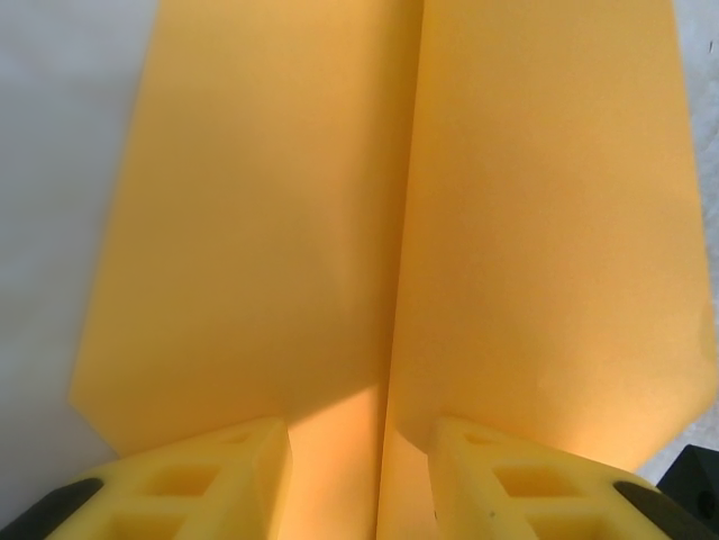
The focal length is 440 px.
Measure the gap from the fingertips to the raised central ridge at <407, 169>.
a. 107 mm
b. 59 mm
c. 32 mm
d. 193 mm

b. 59 mm

